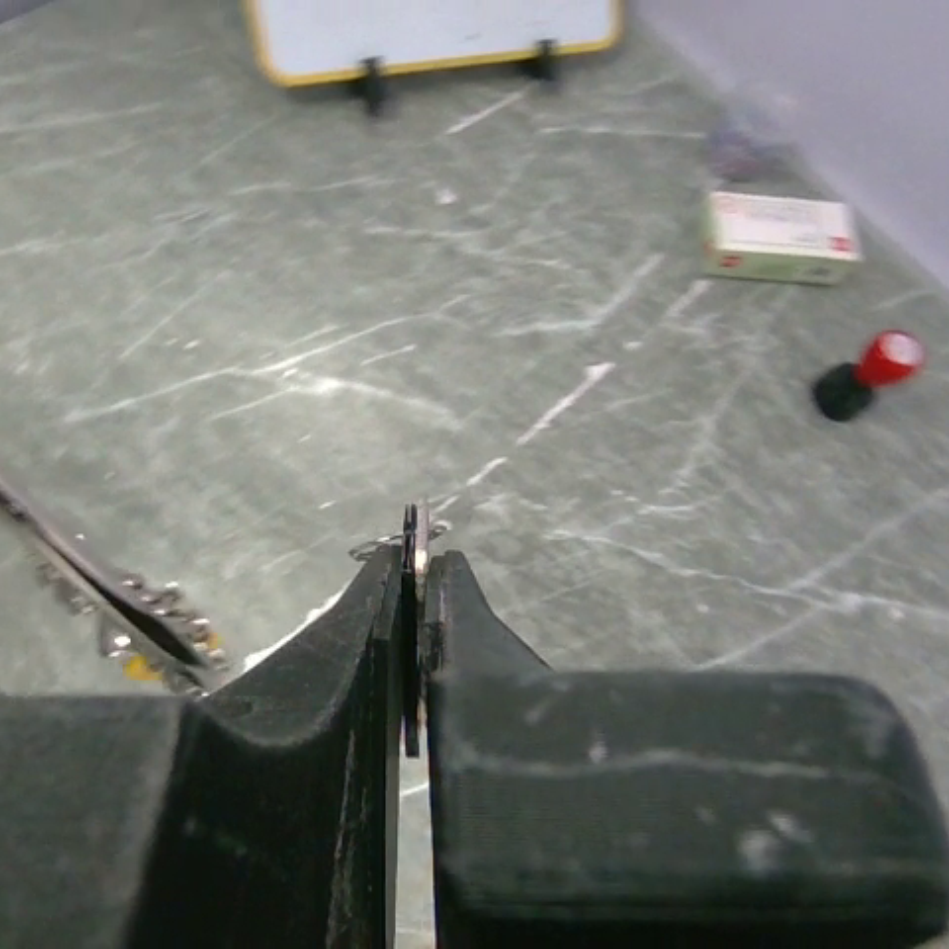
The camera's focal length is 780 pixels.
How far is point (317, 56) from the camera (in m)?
0.574
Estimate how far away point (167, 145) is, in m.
0.568
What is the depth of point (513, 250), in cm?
58.2
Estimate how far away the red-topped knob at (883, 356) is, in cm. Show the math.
Real size: about 3.3 cm
Edges: (870, 343), (907, 379)
Size in the image = sqrt((907 - 870)^2 + (379 - 343)^2) = 52 px
Distance = focal length * real size / size in the image = 780 * 3.3 / 52 = 49.5 cm
